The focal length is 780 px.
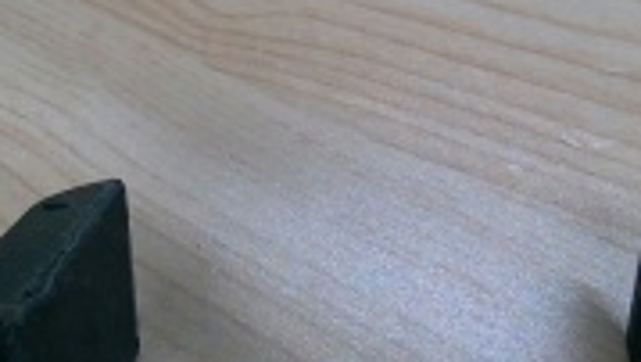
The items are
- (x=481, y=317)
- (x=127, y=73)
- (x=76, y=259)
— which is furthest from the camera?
(x=127, y=73)

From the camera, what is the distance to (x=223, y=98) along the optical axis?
0.125 metres

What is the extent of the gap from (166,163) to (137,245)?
14 millimetres

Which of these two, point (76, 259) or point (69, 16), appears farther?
point (69, 16)

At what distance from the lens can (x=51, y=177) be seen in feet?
0.385

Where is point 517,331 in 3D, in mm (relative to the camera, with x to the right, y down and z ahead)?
(27, 21, 105)

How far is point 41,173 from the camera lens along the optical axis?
0.118 metres

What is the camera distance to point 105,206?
3.35 inches

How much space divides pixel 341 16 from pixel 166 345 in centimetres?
6.3

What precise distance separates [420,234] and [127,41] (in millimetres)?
59

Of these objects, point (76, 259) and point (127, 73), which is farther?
point (127, 73)

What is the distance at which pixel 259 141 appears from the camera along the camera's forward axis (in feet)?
0.396

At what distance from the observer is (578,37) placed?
132mm

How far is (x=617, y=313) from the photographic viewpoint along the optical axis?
0.107 metres

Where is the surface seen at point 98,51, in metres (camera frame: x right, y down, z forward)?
(-0.037, -0.021, 0.130)

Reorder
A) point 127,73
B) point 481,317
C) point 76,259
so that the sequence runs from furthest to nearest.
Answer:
1. point 127,73
2. point 481,317
3. point 76,259

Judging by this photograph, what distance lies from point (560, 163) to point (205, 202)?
2.13 inches

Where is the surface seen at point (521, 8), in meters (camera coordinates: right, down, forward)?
(0.034, -0.029, 0.135)

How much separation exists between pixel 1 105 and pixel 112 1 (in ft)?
0.087

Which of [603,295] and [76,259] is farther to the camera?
[603,295]

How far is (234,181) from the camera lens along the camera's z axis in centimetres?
11.7

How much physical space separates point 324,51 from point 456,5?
0.082ft

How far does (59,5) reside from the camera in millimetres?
135
